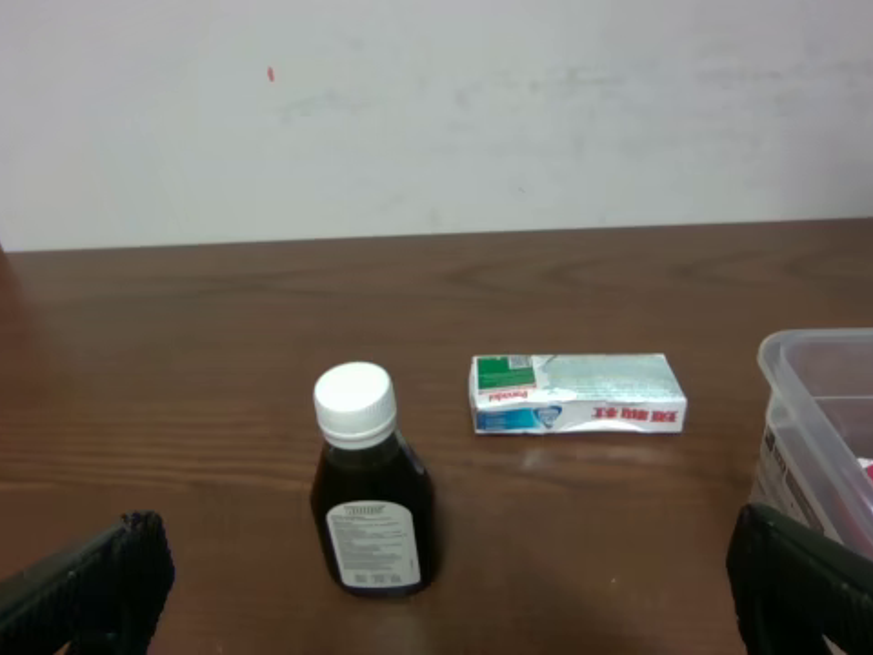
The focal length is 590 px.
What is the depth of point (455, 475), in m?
0.329
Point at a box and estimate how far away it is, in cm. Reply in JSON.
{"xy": [537, 393], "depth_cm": 33.5}
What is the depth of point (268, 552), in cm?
29.4
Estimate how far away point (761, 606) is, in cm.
8.6
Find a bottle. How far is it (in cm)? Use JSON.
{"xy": [371, 493], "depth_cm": 23.2}
